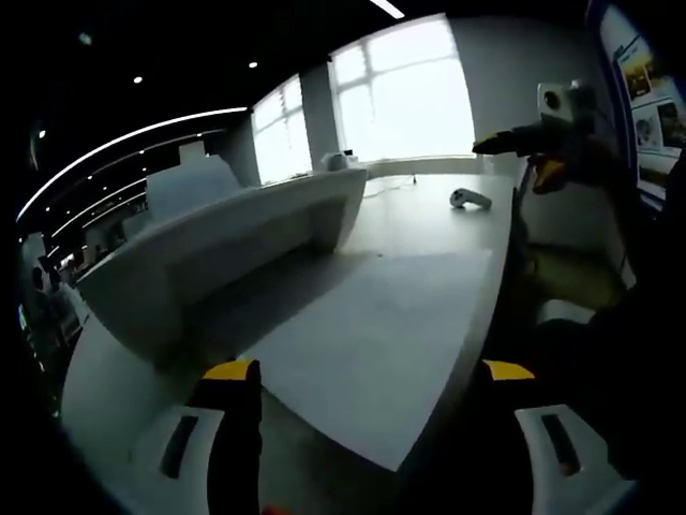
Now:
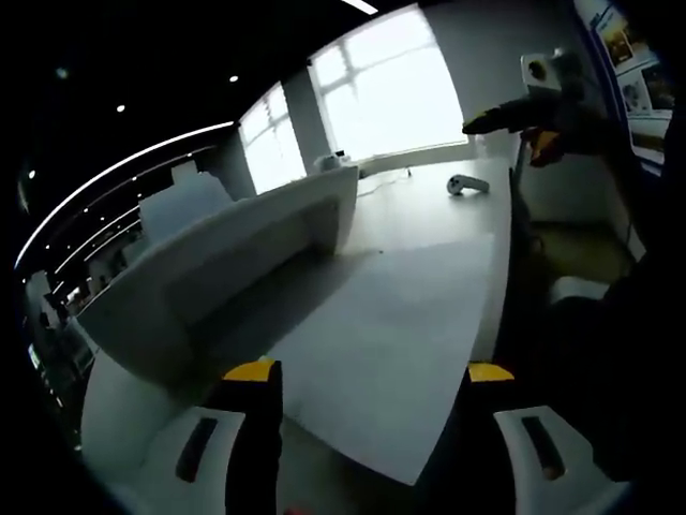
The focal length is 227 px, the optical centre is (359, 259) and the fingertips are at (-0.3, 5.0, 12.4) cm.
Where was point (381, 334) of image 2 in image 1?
[374, 332]
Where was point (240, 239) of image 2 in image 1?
[246, 228]
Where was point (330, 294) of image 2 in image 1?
[326, 291]
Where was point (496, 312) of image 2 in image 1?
[484, 325]
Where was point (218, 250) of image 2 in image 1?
[222, 236]
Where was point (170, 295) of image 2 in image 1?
[170, 275]
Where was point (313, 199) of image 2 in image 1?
[321, 196]
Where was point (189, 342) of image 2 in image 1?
[182, 323]
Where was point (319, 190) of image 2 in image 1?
[328, 188]
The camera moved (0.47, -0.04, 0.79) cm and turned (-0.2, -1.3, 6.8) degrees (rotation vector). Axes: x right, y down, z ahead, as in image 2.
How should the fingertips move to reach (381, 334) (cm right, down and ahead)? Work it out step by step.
Match in image 1: (374, 332)
Lens distortion: small
Corrected for the turn = (374, 332) rotated by (0.2, 1.3, -6.8) degrees = (388, 329)
Disparity in x = 388 - 381 = 7 px, too small to triangulate
Depth ~ 14.8 cm
Right of the camera = (x - centre x) * depth / focal length = (381 - 359) * 14.8 / 227 = 1.4 cm
Down from the camera = (y - centre y) * depth / focal length = (334 - 259) * 14.8 / 227 = 4.9 cm
From the fingertips = (right, down, depth) - fingertips = (1.4, 4.9, 14.8) - (-0.3, 5.0, 12.4) = (1.7, -0.1, 2.4) cm
Between the fingers? no
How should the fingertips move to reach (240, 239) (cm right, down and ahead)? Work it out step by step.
Match in image 1: (246, 228)
Lens distortion: small
Corrected for the turn = (246, 228) rotated by (0.2, 1.3, -6.8) degrees = (249, 241)
Disparity in x = 249 - 240 = 9 px, too small to triangulate
Depth ~ 19.6 cm
Right of the camera ~ -11.5 cm
Down from the camera ~ -1.9 cm
From the fingertips = (right, down, depth) - fingertips = (-11.5, -1.9, 19.6) - (-0.3, 5.0, 12.4) = (-11.2, -6.9, 7.2) cm
Between the fingers? no
